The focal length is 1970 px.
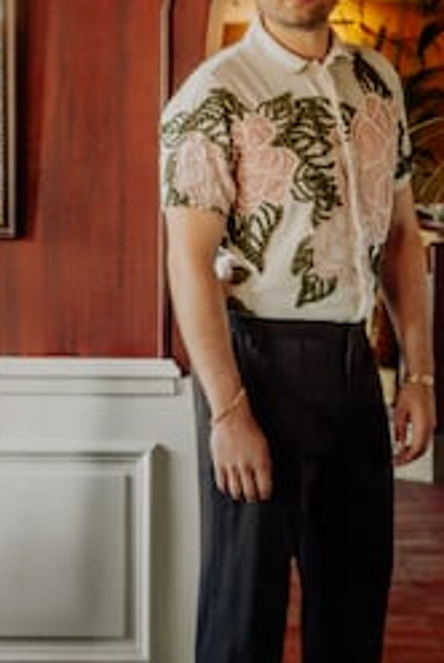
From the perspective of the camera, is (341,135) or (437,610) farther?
(437,610)

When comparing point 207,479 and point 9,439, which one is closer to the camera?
point 207,479

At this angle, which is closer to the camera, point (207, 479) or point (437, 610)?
point (207, 479)

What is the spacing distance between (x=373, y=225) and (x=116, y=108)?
102cm

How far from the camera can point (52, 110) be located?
428 cm

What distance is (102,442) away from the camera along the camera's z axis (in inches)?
168

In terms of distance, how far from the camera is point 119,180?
14.1ft

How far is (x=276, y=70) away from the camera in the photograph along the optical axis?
134 inches

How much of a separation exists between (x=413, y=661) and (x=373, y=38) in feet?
19.4

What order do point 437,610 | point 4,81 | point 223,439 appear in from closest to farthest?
point 223,439 → point 4,81 → point 437,610

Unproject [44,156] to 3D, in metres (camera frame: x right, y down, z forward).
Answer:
(-0.39, -0.38, 4.30)

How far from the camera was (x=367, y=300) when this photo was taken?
341cm

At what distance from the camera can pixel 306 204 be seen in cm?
336

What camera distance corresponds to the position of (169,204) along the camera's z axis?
333cm

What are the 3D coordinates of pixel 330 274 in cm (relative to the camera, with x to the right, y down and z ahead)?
(18, -10, 336)

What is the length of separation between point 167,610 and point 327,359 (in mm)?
1122

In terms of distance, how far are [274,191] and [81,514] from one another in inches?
46.9

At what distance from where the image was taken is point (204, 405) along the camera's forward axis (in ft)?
11.4

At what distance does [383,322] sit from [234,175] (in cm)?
498

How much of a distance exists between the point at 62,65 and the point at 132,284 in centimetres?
50

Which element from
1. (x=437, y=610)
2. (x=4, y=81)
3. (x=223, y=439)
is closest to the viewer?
(x=223, y=439)

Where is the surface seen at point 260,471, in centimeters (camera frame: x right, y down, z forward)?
(6, 23, 328)

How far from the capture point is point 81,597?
4291mm
